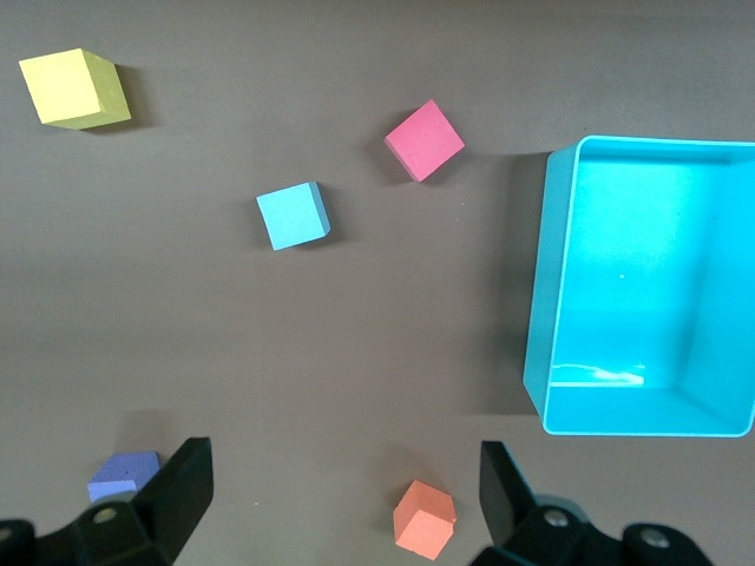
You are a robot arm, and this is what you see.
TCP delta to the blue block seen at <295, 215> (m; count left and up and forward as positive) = [0.076, 0.096, 0.334]
